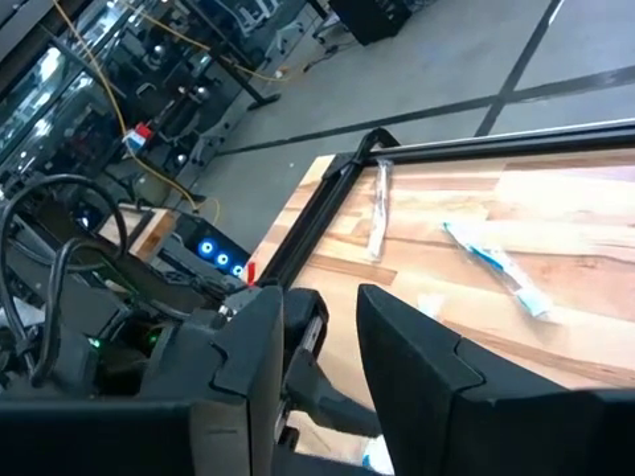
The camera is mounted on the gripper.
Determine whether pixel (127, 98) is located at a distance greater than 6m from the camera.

no

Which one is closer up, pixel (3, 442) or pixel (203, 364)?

pixel (3, 442)

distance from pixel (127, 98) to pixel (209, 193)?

1.20m

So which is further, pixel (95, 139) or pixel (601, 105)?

pixel (95, 139)

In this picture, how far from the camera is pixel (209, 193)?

4.34m

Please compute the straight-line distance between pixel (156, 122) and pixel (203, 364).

4.42m

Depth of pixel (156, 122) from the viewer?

4.05m

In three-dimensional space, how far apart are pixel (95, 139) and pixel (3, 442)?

4.58m

